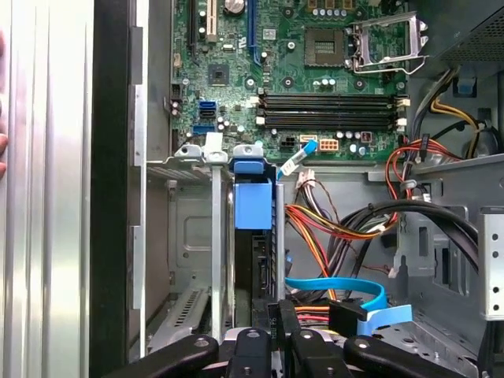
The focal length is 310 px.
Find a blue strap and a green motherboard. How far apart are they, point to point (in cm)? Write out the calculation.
Blue strap: pixel (366, 287), depth ≈ 19.7 cm
Green motherboard: pixel (282, 49), depth ≈ 32.6 cm
Gap across the image ≈ 21.5 cm
Depth gap = 32.6 − 19.7 = 12.9 cm
Straight-line distance = √(gap across the image² + depth gap²) = √(21.5² + 12.9²) = 25.1 cm
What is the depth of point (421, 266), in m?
0.28
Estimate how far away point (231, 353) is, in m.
0.11
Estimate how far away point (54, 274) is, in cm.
33.3
